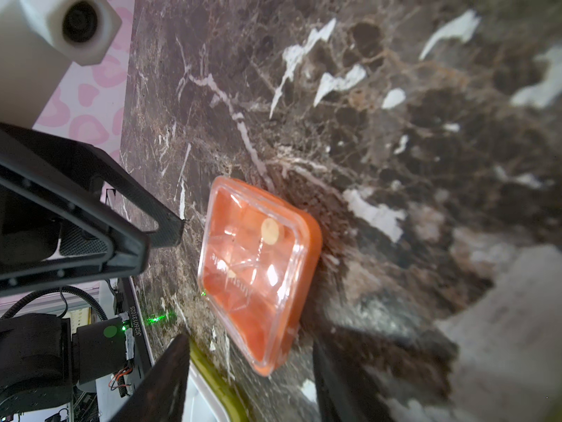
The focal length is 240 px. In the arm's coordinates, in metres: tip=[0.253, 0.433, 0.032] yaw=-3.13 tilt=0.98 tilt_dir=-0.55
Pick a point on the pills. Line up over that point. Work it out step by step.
Pills: at (270, 231)
Spot straight below the gripper: (265, 339)
Gap right in the image ≈ -0.002 m
Gap up in the image ≈ 0.042 m
Image right, in the arm's axes = (cos(yaw), sin(yaw)) = (cos(-3.13), sin(-3.13)) = (-1.000, -0.012)
Image up, in the arm's axes = (-sin(yaw), cos(yaw)) = (0.012, -1.000)
Move = gap right × image right + gap up × image up = -0.002 × (-1.000, -0.012) + 0.042 × (0.012, -1.000) = (0.003, -0.042) m
Goal = tip + move = (0.253, 0.433) + (0.003, -0.042) = (0.256, 0.391) m
Distance to move = √(0.003² + (-0.042)²) = 0.042 m
Lined up before moving (within 0.02 m)? 0.042 ≥ 0.02, so no
